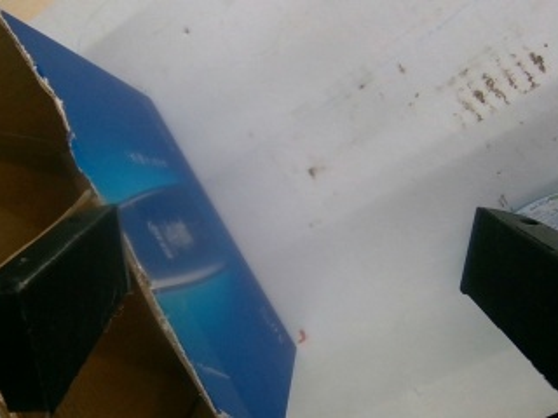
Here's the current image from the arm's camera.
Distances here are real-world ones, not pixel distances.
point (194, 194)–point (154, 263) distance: 120 millimetres
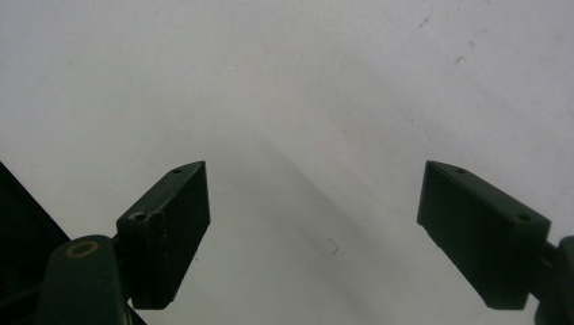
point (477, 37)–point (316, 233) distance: 132 millimetres
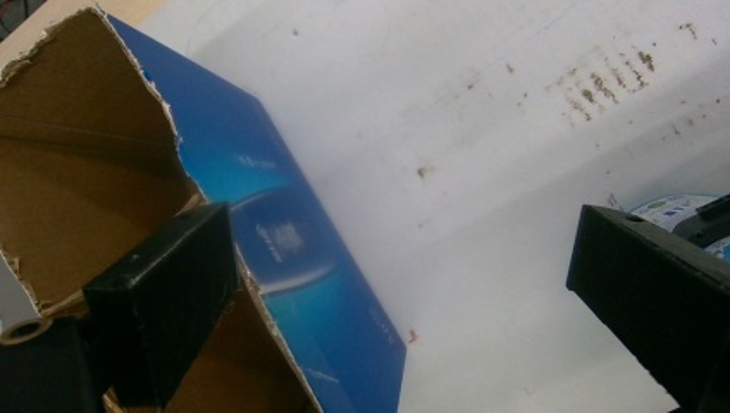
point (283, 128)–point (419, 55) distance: 125 millimetres
